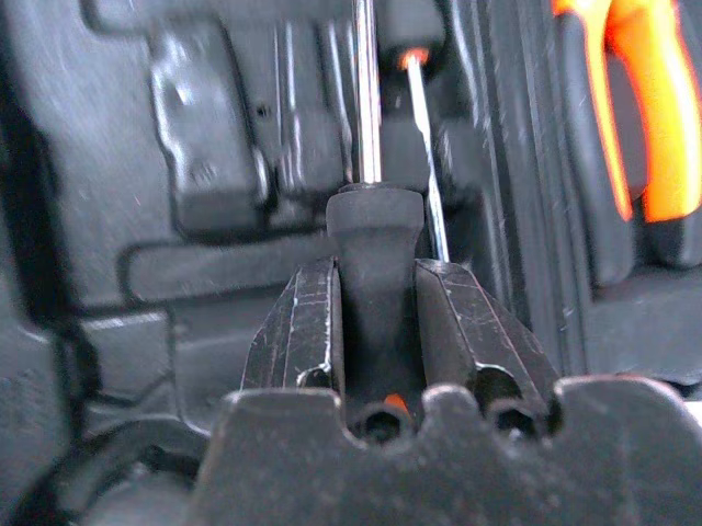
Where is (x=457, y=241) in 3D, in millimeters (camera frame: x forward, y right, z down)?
(115, 29, -4)

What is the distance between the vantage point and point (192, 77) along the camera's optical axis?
0.097 meters

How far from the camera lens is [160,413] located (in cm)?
9.3

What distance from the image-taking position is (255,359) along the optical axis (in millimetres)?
64

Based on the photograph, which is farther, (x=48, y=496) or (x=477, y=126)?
(x=477, y=126)

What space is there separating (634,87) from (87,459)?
0.174 metres

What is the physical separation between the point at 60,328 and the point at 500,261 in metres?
0.103

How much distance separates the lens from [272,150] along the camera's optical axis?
0.101 meters

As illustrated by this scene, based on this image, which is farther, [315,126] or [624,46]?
[624,46]

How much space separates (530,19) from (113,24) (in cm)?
10.3

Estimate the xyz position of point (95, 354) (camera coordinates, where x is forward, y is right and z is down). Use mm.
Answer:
(91, -54, 21)

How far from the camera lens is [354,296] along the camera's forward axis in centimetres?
8.5

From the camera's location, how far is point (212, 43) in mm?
100

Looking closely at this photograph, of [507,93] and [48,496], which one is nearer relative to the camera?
[48,496]

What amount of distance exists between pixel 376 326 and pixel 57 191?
77mm

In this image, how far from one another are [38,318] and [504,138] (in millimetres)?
116

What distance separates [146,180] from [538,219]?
0.315 ft

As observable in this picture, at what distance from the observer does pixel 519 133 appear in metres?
0.111

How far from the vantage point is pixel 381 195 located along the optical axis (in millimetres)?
86

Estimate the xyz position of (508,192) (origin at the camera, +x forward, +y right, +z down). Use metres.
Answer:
(0.110, 0.041, -0.017)

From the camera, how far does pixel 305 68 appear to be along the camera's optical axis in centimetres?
10.5
